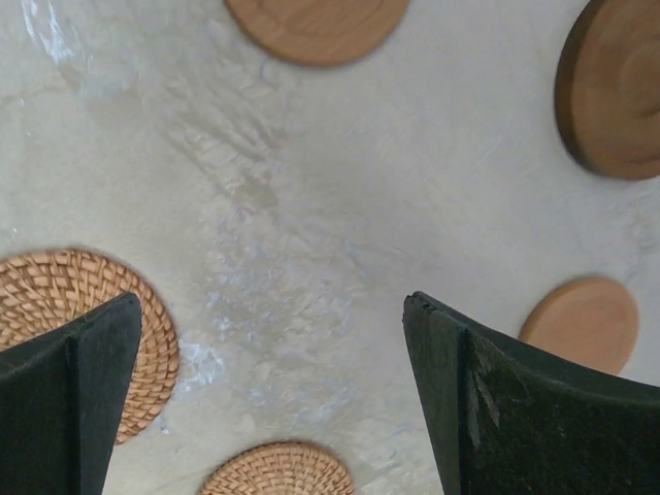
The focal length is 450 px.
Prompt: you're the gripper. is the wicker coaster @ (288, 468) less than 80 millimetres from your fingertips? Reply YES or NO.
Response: NO.

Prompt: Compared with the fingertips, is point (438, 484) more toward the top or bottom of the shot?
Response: Bottom.

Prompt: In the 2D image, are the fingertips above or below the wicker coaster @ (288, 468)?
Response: Above.

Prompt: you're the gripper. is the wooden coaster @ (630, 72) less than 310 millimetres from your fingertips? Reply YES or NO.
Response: YES.

